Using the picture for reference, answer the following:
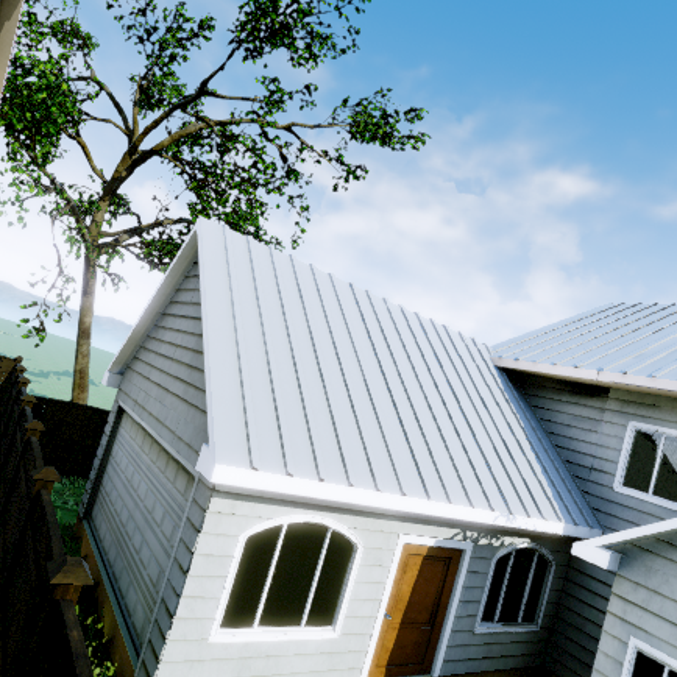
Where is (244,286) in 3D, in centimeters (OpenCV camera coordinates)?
(-151, -81, 783)

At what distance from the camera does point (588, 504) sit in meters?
10.2

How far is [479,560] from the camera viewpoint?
339 inches

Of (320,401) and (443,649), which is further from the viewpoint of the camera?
(443,649)

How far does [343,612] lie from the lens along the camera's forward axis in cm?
698

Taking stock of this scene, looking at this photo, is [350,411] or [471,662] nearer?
[350,411]

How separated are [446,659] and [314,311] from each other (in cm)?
623

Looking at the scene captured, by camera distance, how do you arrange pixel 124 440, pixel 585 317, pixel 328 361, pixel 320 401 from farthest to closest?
pixel 585 317
pixel 124 440
pixel 328 361
pixel 320 401

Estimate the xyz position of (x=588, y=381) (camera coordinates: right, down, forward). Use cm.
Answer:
(519, 91, 1063)

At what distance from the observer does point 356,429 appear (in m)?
7.14

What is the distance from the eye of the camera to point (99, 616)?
7649mm

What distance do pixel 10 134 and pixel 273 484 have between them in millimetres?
12223

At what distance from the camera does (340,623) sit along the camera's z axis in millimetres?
6959

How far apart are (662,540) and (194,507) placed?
5947mm

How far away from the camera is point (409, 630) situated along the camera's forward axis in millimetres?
7860

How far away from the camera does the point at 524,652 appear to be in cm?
957

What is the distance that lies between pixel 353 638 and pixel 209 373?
4.42m

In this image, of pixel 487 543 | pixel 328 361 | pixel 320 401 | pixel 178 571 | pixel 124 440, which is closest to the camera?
pixel 178 571

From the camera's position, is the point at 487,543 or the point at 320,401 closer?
the point at 320,401

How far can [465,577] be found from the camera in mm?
8422

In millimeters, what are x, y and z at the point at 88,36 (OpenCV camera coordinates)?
(-12068, -14453, 23704)

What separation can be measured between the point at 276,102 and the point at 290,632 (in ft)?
49.9

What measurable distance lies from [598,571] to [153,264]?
1597 cm
